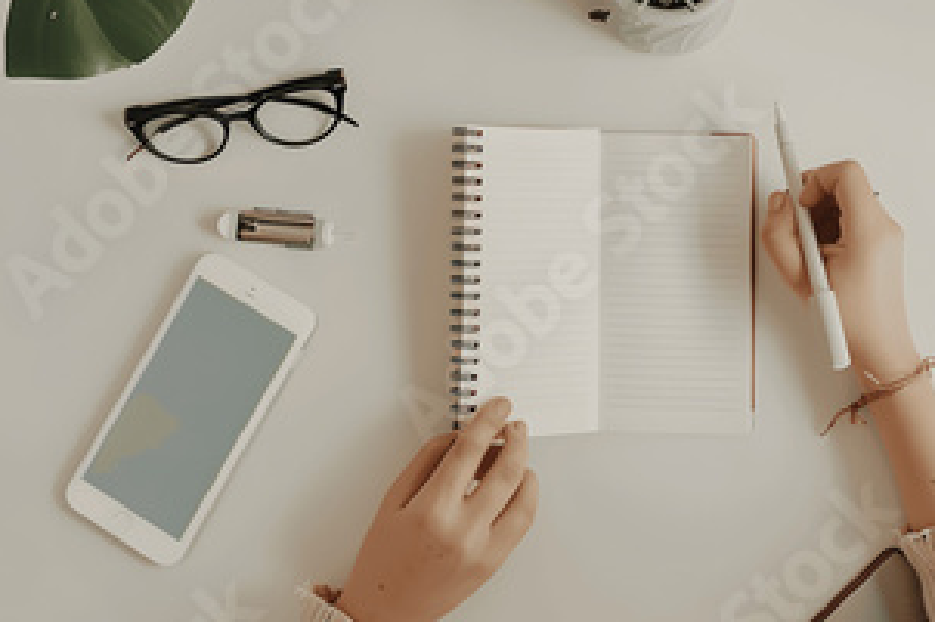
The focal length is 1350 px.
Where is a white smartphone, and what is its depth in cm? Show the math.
Location: (190, 410)
Edge pixels: (116, 536), (264, 283)
Size in pixels = √((264 − 116)² + (536 − 283)²) = 293 px
True size ≈ 15.4 cm
Depth = focal length × true size ÷ size in pixels = 1350 × 15.4 ÷ 293 = 71.0 cm
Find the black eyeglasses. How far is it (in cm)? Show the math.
Location: (258, 109)
Edge pixels: (134, 134), (342, 103)
Size in pixels = √((342 − 134)² + (134 − 103)²) = 210 px
True size ≈ 11.1 cm
Depth = focal length × true size ÷ size in pixels = 1350 × 11.1 ÷ 210 = 71.4 cm
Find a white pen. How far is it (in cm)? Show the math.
Location: (812, 246)
Edge pixels: (775, 103), (843, 366)
Size in pixels = √((843 − 775)² + (366 − 103)²) = 272 px
True size ≈ 13.6 cm
Depth = focal length × true size ÷ size in pixels = 1350 × 13.6 ÷ 272 = 67.5 cm
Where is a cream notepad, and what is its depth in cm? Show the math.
Location: (605, 280)
Edge pixels: (456, 131), (750, 428)
Size in pixels = √((750 − 456)² + (428 − 131)²) = 418 px
True size ≈ 21.9 cm
Depth = focal length × true size ÷ size in pixels = 1350 × 21.9 ÷ 418 = 70.7 cm
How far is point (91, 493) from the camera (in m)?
0.706
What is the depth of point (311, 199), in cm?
71.8
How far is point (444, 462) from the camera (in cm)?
67.9
